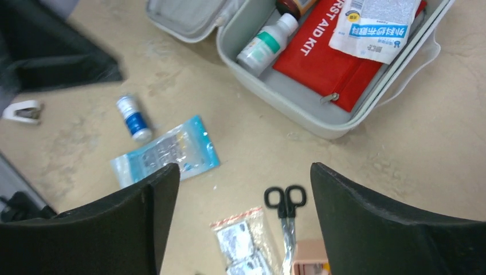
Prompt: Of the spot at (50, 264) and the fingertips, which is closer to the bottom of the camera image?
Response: the spot at (50, 264)

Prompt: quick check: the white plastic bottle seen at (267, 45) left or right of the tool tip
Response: right

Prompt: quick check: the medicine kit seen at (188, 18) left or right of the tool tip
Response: left

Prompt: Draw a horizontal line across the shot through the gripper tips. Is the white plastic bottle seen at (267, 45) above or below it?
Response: above

